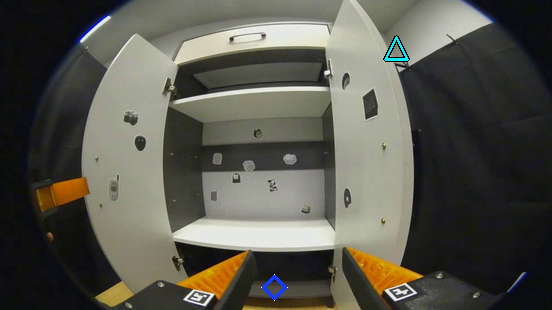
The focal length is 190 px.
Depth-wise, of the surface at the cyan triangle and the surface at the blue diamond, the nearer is the surface at the blue diamond.
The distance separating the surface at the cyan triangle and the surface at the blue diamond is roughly 2.032 m.
